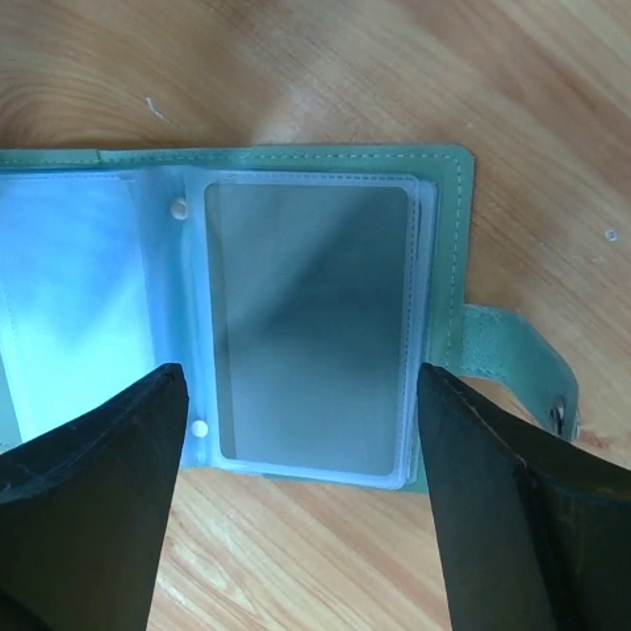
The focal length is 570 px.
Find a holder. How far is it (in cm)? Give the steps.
Position in the image: (201, 316)
Opposite edges: (255, 149), (255, 475)
Apparent size = 475 - 149 = 326 px
Physical size ≈ 9.9 cm
Distance = focal length * physical size / apparent size = 570 * 9.9 / 326 = 17.3 cm
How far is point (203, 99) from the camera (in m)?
0.153
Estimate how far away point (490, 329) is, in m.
0.155
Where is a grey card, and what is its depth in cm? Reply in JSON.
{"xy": [312, 316], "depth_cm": 15.9}
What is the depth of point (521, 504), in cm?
7.6
